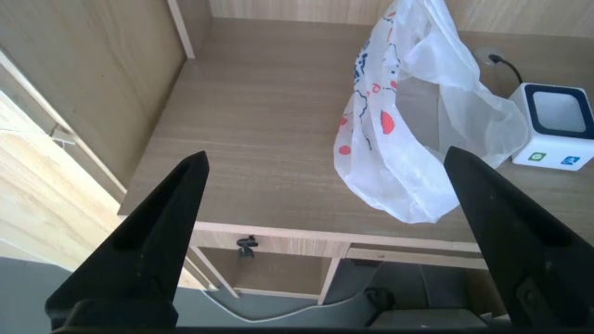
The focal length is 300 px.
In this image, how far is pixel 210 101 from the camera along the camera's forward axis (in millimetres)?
509

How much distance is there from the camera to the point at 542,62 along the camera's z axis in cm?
57.7

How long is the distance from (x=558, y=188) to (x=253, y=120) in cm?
44.6

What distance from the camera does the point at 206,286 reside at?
3.023ft

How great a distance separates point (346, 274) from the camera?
1.03 meters

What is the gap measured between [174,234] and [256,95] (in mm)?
449

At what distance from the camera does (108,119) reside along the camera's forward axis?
1.315ft

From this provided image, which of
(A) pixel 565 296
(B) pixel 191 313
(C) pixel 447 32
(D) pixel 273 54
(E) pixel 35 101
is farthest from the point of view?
(B) pixel 191 313

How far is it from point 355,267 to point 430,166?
785 mm

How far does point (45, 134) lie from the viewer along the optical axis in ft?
1.07

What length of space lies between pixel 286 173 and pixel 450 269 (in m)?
0.87

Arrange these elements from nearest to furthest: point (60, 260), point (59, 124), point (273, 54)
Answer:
point (59, 124) < point (273, 54) < point (60, 260)

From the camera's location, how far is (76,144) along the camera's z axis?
1.195 feet

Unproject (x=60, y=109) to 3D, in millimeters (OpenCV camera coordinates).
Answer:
(-249, -68, 330)

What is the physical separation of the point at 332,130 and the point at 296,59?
7.13 inches

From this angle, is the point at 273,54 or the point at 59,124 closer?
the point at 59,124

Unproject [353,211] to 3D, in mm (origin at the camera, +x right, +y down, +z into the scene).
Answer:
(76, 49, 399)

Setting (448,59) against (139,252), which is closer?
(139,252)

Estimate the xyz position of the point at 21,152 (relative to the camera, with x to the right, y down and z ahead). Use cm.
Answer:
(-32.4, -2.4, 36.9)

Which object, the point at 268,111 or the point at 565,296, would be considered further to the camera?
the point at 268,111

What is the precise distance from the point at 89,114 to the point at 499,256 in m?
0.42

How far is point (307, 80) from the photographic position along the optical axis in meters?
0.54

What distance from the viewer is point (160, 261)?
0.09 metres
